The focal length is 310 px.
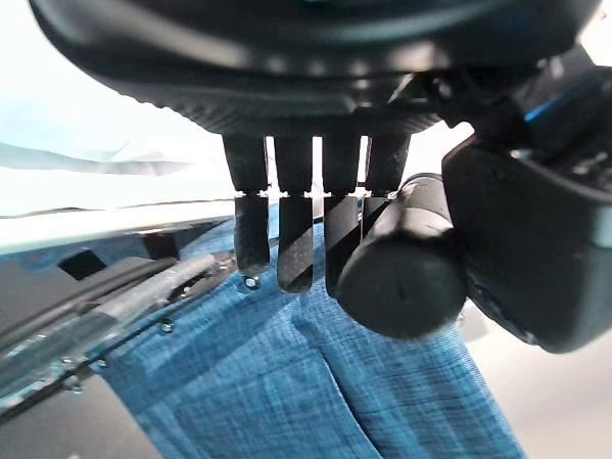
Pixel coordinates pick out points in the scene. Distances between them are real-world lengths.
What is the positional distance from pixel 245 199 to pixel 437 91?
0.087 meters

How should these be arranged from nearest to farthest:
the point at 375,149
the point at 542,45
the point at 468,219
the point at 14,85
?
the point at 542,45
the point at 468,219
the point at 375,149
the point at 14,85

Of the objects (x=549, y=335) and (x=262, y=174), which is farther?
(x=262, y=174)

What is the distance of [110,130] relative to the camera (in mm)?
215

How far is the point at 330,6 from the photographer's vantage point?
0.045 meters

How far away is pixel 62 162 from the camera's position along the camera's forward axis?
0.713ft

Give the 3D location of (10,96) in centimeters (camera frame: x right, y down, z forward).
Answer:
(-14.4, -6.5, 16.1)

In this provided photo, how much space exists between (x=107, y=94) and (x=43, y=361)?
17.0 cm

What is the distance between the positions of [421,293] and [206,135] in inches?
11.10

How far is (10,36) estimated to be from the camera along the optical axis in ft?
0.500

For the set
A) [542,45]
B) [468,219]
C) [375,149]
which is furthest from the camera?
[375,149]

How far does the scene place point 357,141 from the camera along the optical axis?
0.361 ft

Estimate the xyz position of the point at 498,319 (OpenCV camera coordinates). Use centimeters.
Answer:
(4.8, 2.2, 7.3)

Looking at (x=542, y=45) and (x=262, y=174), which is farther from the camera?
(x=262, y=174)

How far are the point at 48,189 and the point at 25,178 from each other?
0.55 inches

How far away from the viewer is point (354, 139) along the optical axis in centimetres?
10.7

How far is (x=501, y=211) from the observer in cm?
5.8

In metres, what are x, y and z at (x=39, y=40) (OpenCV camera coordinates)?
(-0.130, -0.092, 0.161)

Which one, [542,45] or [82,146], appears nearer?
[542,45]

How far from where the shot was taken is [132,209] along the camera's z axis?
27.4cm

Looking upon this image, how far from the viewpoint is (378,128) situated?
0.262 feet

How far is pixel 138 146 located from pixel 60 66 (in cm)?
7.2

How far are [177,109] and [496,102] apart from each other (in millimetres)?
62
